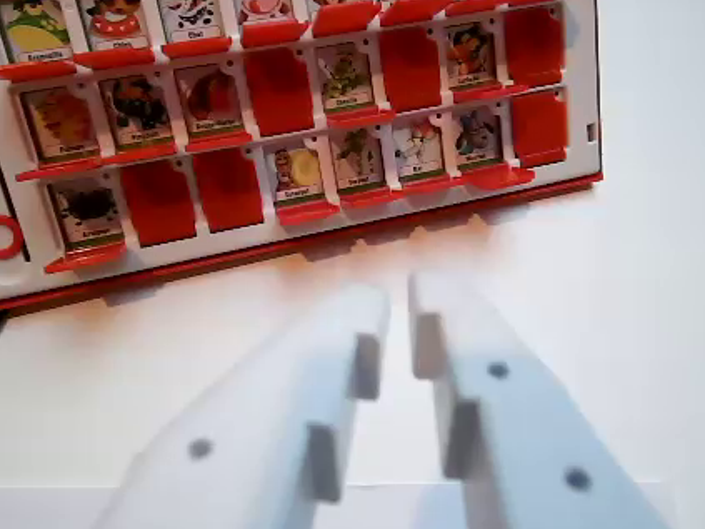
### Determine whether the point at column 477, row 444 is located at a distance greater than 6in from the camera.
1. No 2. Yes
1

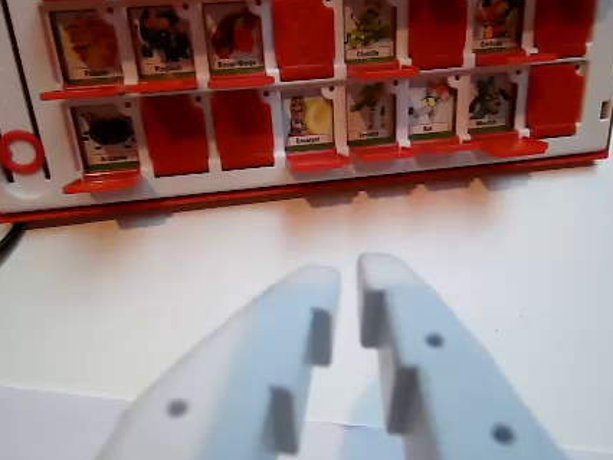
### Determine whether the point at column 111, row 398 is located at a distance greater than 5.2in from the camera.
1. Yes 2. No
1

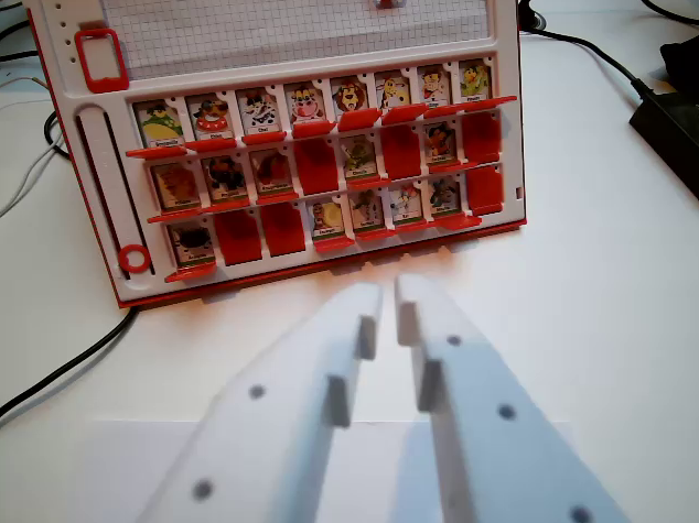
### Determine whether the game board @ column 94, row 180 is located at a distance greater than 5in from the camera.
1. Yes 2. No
1

